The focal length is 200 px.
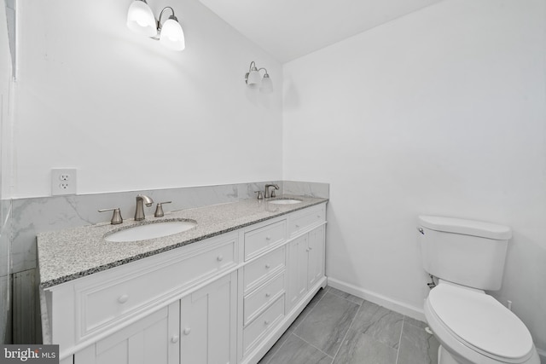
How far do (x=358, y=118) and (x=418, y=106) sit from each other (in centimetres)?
43

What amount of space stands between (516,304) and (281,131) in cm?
218

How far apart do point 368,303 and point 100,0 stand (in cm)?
269

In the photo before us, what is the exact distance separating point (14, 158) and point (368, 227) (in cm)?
216

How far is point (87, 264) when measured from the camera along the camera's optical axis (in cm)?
60

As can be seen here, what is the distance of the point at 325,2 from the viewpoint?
4.77ft

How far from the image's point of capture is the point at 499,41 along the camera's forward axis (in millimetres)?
1258

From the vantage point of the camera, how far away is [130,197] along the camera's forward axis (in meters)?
1.15

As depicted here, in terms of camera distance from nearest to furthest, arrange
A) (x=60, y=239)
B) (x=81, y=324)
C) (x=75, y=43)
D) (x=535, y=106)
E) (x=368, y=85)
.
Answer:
(x=81, y=324) → (x=60, y=239) → (x=75, y=43) → (x=535, y=106) → (x=368, y=85)

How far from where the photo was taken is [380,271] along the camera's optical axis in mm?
1736

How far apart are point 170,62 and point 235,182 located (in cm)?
96

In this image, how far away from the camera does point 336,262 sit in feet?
6.45

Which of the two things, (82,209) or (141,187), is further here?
(141,187)

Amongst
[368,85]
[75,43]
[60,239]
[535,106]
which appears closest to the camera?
[60,239]

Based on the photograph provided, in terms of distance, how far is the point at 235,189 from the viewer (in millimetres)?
1762

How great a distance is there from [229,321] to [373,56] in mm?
2159

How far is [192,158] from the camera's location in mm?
1458

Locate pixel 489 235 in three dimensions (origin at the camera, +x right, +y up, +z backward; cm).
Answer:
(125, -31, -118)

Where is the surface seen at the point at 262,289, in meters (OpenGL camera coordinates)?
(-0.06, -0.64, -1.22)

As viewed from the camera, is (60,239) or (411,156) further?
(411,156)

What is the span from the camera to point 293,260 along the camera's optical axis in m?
1.50

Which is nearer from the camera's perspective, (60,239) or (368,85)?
(60,239)

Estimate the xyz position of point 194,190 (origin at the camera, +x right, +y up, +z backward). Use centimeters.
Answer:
(-56, -6, -145)
